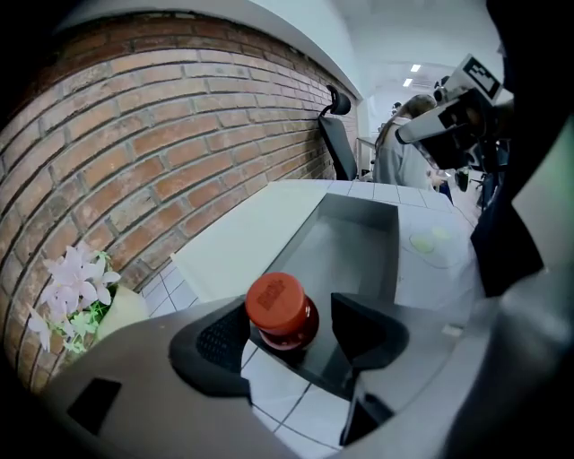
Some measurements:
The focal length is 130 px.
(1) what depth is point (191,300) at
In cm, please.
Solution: Approximately 18 centimeters.
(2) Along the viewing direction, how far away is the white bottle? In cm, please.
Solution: The camera can't see the white bottle from here.
